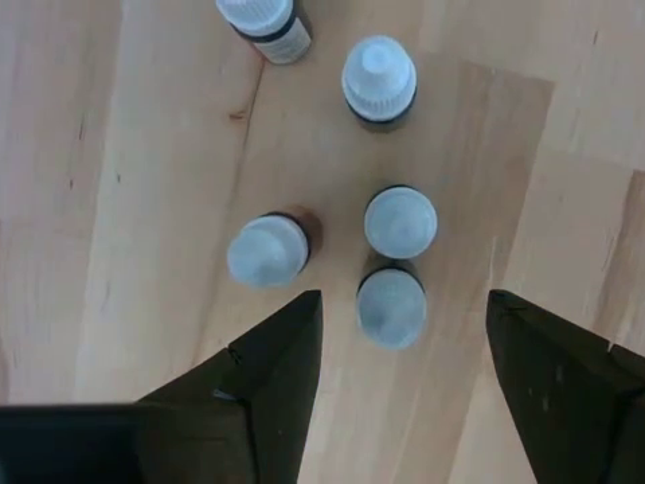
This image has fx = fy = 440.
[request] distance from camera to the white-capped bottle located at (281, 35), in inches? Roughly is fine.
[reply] 4 in.
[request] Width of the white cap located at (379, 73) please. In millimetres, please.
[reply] I'd say 17 mm.
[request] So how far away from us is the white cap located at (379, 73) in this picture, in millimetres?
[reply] The white cap located at (379, 73) sits about 92 mm away.
